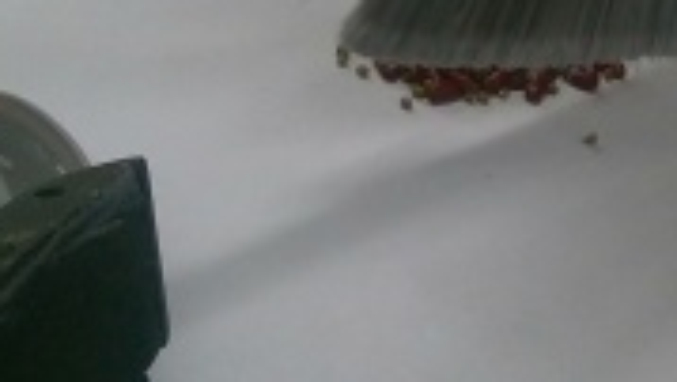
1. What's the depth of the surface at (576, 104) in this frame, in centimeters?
Maybe 32.5 cm.
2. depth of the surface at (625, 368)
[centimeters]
I'd estimate 22.1 cm.
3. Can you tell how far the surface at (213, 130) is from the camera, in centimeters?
Around 28.2 cm.
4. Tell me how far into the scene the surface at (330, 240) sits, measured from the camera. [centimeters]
24.8 cm from the camera.
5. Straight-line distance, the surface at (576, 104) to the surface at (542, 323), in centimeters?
approx 12.6 cm
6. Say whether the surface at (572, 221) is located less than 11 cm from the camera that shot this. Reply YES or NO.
NO.
